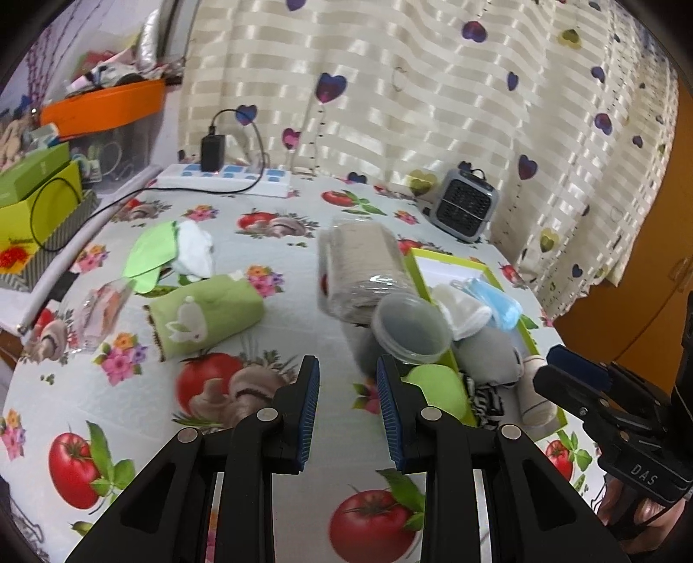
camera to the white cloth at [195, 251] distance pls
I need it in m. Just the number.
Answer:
0.249
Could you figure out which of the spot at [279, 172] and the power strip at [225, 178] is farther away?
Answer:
spot at [279, 172]
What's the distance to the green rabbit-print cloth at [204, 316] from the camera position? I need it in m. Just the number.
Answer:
0.202
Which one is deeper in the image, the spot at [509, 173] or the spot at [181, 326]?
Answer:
spot at [509, 173]
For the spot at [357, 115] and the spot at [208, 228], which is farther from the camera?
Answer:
spot at [357, 115]
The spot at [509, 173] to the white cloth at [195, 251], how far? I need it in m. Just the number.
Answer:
0.716
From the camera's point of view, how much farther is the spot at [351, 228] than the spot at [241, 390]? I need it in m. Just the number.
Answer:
0.100
